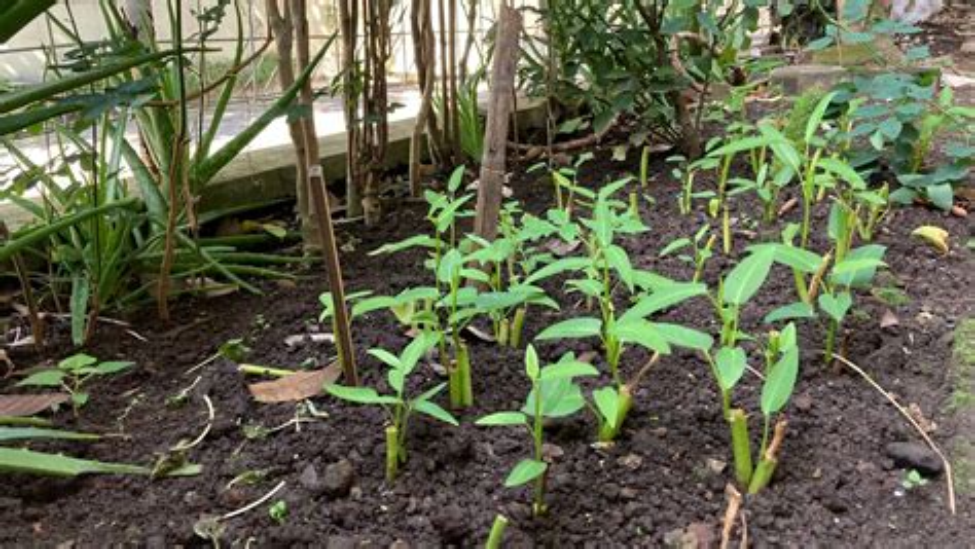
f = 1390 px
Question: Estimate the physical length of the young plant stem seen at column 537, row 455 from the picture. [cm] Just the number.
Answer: 10.1

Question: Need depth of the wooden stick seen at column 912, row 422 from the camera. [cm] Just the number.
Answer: 115.4

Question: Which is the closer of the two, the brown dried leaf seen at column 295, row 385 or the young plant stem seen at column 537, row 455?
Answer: young plant stem

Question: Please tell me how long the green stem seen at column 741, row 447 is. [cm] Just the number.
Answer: 6.0

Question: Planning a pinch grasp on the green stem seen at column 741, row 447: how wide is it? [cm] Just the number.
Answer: 1.3

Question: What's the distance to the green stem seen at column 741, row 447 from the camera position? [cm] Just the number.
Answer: 106.9

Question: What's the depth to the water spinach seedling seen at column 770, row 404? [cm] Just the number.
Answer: 106.1

